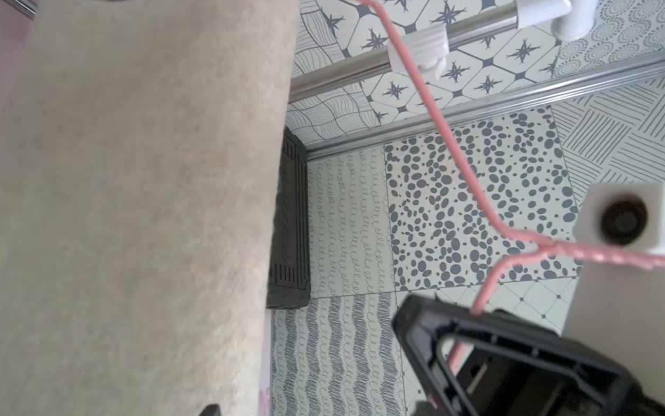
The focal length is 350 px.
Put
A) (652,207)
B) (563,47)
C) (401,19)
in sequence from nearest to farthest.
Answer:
(652,207), (401,19), (563,47)

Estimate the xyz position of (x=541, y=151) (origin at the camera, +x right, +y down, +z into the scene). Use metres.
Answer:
(0.403, -0.100, 0.709)

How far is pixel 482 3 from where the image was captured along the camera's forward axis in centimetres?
53.9

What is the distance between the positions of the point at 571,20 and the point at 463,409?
0.30 m

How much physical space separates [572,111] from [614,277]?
669 mm

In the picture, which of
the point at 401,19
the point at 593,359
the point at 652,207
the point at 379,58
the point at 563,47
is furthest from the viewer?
the point at 563,47

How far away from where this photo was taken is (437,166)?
782 mm

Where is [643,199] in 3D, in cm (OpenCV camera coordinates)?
(13.1, -0.3, 15.5)

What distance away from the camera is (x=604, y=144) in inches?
26.35

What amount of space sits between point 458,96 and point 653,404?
2.250ft

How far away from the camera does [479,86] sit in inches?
28.41

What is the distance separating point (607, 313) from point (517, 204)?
58.3 centimetres

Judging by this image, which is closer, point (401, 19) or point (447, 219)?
point (401, 19)

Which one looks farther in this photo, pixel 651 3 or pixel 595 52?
pixel 595 52

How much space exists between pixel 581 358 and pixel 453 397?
0.159 ft

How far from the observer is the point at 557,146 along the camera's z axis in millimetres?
700

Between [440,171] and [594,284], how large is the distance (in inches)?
24.46

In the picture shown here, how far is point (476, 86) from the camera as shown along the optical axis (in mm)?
721

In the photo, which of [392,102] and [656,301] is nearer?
[656,301]

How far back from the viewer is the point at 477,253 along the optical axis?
69.7 centimetres

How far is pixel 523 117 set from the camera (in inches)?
29.29

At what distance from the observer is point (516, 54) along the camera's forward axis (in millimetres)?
646

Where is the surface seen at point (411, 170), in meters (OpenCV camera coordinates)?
(0.173, -0.076, 0.803)
